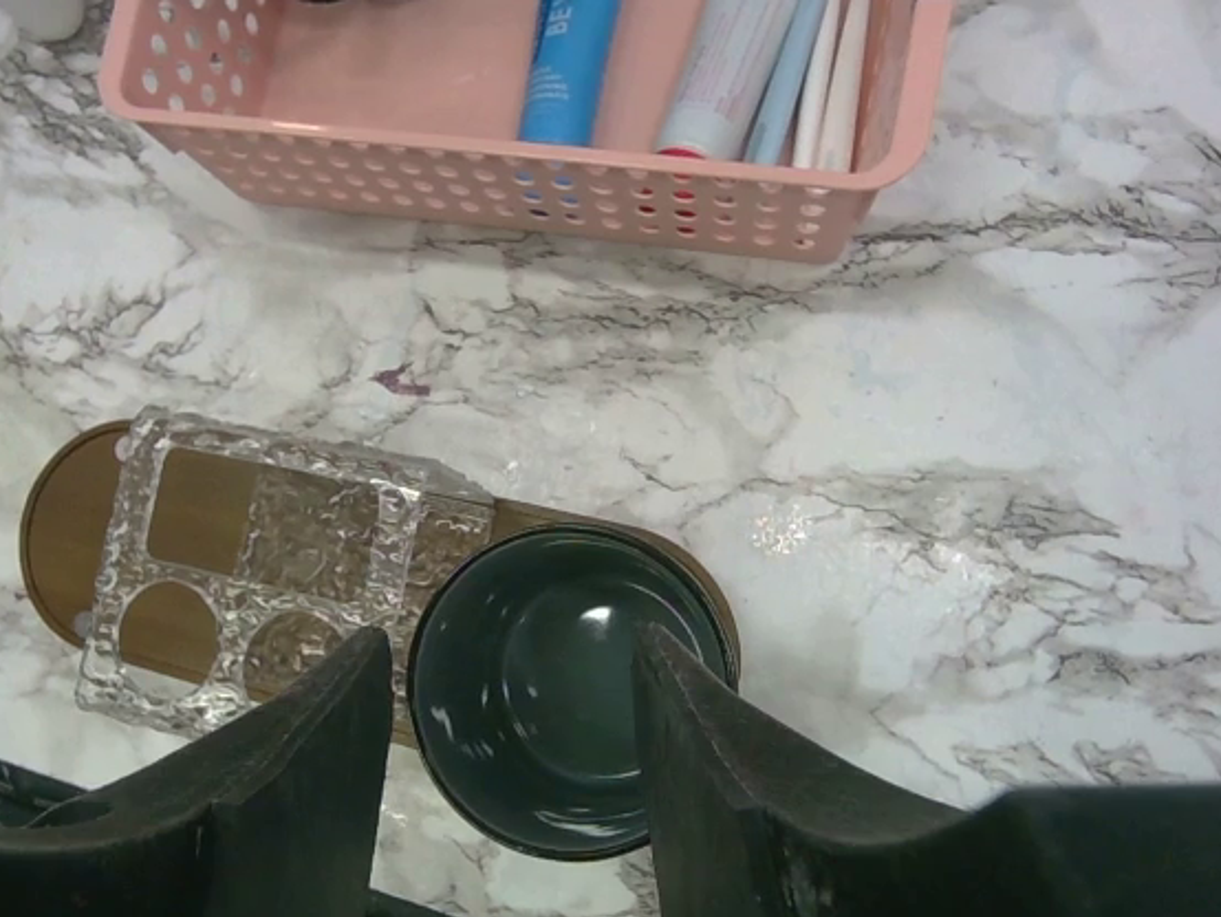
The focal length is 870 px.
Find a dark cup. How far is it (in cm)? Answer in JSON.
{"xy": [571, 695], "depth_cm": 31.3}
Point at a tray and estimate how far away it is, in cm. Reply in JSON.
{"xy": [60, 519], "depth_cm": 37.0}
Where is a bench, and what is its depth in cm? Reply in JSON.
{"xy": [979, 505], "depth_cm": 32.6}
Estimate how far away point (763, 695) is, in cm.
33.3
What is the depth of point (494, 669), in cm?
29.0
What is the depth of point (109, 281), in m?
0.410
